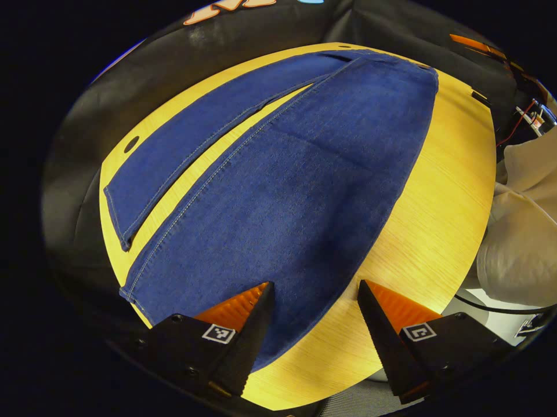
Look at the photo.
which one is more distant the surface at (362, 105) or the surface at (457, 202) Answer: The surface at (362, 105).
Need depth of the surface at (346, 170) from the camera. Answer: 17.4 centimeters.
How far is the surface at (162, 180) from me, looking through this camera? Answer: 23.0 centimeters.
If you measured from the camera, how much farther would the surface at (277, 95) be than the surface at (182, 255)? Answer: 7.0 centimeters.
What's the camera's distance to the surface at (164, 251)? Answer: 18.4 centimeters.
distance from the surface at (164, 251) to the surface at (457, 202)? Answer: 34.2 centimeters.
